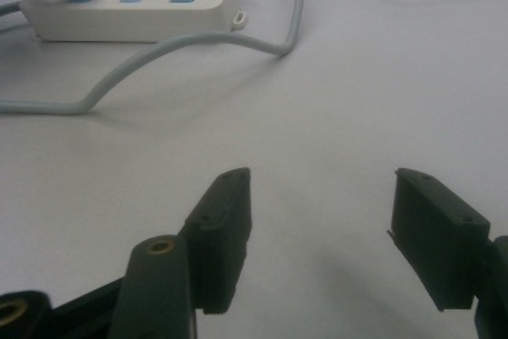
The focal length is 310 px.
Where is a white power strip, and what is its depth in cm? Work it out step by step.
Pixel: (68, 20)
Endpoints: (28, 21), (244, 21)
Size in pixels = 244 - 28 = 216 px
Real size ≈ 17.3 cm
Distance from the camera = focal length × real size / size in pixels = 310 × 17.3 / 216 = 24.8 cm
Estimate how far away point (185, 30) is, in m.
0.243
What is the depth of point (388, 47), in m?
0.240
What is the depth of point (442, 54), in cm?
23.3
